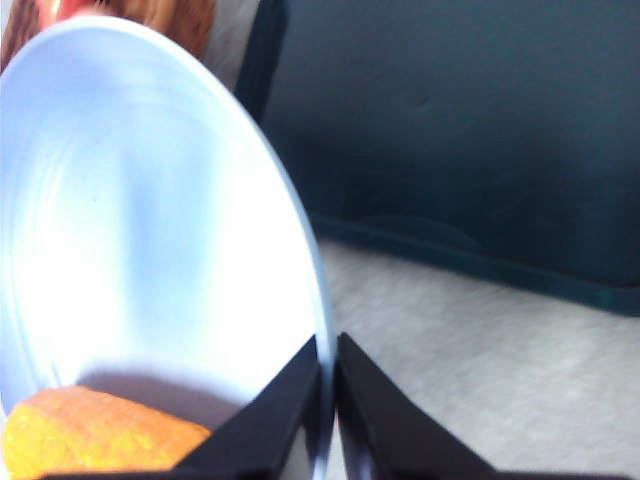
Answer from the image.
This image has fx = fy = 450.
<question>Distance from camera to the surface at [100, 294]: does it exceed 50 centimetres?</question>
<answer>No</answer>
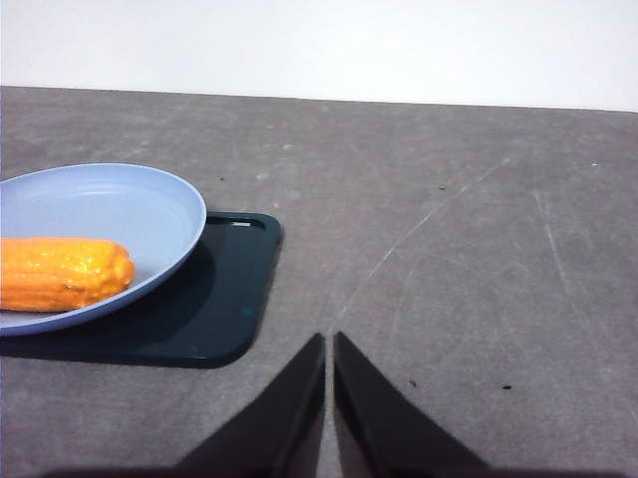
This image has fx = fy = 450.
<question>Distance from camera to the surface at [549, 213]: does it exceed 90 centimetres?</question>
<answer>No</answer>
